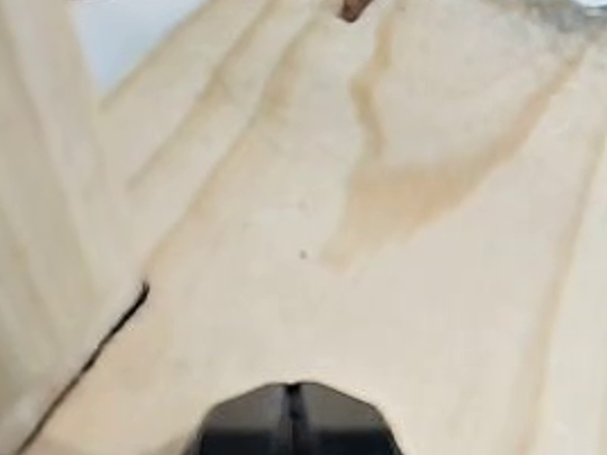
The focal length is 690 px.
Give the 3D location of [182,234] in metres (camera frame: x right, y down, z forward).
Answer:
(-0.020, 0.001, 0.116)

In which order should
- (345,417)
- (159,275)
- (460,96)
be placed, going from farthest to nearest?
(460,96) → (159,275) → (345,417)

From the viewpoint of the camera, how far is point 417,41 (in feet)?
0.584

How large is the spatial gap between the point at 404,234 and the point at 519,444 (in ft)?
0.144

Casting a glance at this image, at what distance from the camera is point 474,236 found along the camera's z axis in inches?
5.33

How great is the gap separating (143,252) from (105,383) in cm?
2.6

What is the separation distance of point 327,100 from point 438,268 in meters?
0.045

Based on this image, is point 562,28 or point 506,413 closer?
point 506,413

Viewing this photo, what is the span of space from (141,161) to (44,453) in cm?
5.8

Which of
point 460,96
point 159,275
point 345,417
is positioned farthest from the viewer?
point 460,96

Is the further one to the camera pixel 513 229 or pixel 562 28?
pixel 562 28

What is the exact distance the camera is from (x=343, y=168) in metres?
0.139

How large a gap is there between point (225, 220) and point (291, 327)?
0.078 feet

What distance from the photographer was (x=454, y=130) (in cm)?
15.7

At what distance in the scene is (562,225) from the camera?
145 mm

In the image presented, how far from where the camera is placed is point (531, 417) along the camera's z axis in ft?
0.359

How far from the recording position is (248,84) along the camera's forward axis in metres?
0.148

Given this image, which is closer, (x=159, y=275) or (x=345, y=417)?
(x=345, y=417)

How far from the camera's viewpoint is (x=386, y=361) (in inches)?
4.31

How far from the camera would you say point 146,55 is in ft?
0.476

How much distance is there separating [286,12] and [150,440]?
0.113 metres

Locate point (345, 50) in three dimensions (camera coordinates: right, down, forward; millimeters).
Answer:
(9, -38, 167)

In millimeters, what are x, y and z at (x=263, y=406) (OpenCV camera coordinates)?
(-5, 22, 83)
